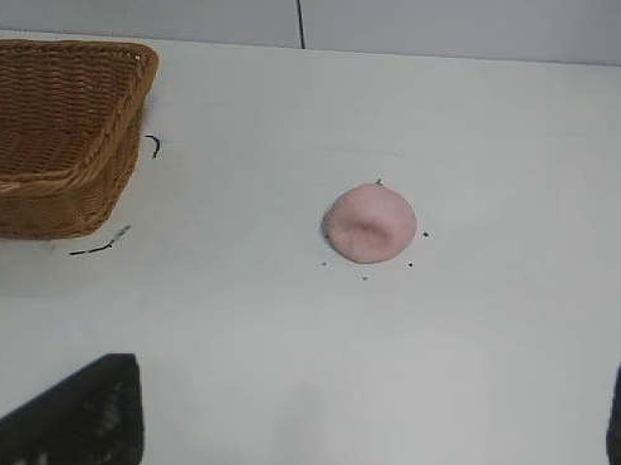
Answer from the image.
1. Width of the peach greater than 0.1 metres? True or false?
false
2. Checking: how far is the table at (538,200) from my camera right now? Report lengths in meters.
0.534
